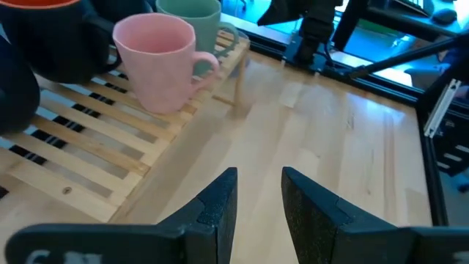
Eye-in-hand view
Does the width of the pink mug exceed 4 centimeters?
Yes
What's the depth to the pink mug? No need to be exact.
About 25 centimeters
